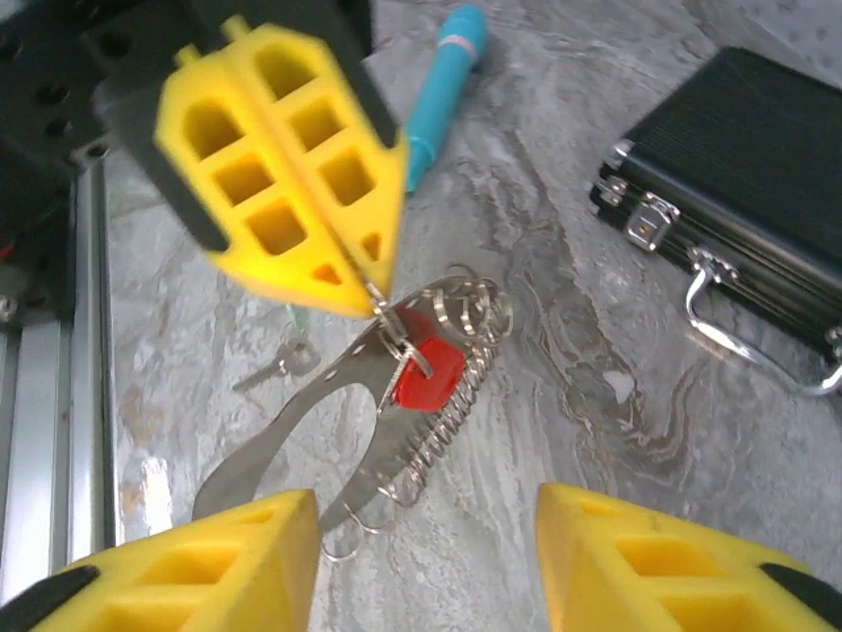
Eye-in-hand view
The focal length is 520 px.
Reading the photo left to right like a line of English text, do you come to the case @ x=737, y=158 after or before the photo's centre?
=> after
In a 180-degree rotated copy of this photo, is the gripper to the left of the loose silvery key @ x=280, y=365?
=> yes
